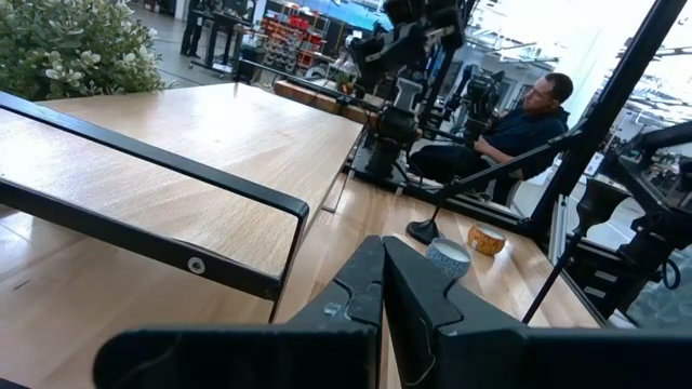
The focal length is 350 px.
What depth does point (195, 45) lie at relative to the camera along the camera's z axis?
10.906 feet

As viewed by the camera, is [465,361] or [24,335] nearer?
[465,361]

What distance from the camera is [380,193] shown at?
28.62 inches

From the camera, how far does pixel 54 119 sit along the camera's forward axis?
0.543 feet

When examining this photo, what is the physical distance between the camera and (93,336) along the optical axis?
234 millimetres

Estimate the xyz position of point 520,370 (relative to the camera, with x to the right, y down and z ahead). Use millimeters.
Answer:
(18, 18, 36)

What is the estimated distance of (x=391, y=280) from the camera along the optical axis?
0.085 meters

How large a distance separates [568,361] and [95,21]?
1.364 ft

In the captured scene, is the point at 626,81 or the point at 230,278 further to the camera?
the point at 626,81

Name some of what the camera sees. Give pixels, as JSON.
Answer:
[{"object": "person", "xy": [519, 119]}]

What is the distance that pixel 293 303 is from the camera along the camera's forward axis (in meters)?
0.347

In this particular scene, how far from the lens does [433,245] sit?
485 millimetres

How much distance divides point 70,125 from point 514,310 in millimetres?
508

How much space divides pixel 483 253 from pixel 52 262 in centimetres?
58.6

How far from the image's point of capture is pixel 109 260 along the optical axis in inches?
11.61

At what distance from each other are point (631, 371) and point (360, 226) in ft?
1.719

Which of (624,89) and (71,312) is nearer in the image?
(71,312)

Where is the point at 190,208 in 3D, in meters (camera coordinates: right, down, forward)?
(-0.086, 0.006, 0.190)
